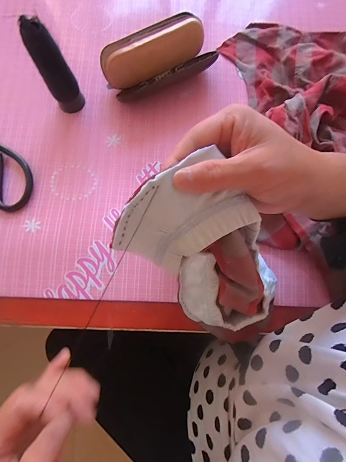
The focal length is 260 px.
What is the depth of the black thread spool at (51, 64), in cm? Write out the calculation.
Edges: (23, 15), (78, 111)
True size ≈ 13.8 cm
Size in pixels = √((78 − 23)² + (111 − 15)²) = 111 px
Depth = focal length × true size ÷ size in pixels = 260 × 13.8 ÷ 111 = 32.3 cm
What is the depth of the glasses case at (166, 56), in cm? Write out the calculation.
Edges: (105, 78), (204, 35)
True size ≈ 15.8 cm
Size in pixels = √((204 − 105)² + (78 − 35)²) = 108 px
Depth = focal length × true size ÷ size in pixels = 260 × 15.8 ÷ 108 = 38.0 cm
